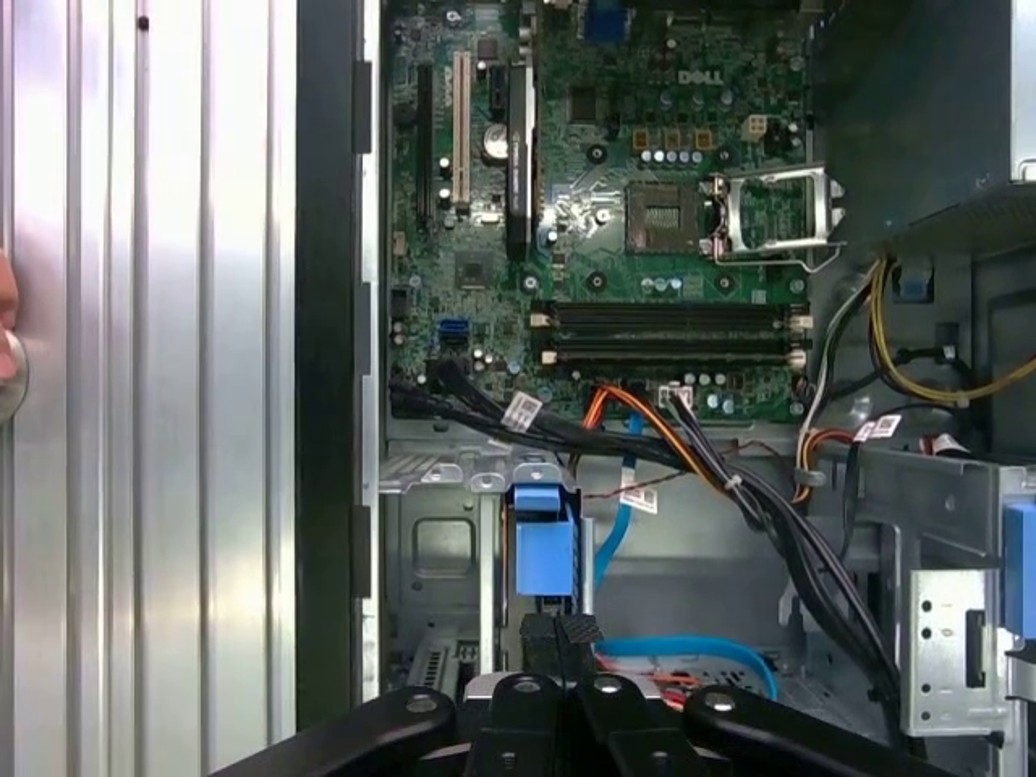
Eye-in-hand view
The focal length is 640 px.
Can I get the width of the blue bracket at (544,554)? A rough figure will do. 2 centimeters.
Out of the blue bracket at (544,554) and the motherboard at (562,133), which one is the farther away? The motherboard.
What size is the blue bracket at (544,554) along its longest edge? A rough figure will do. 4 centimeters.
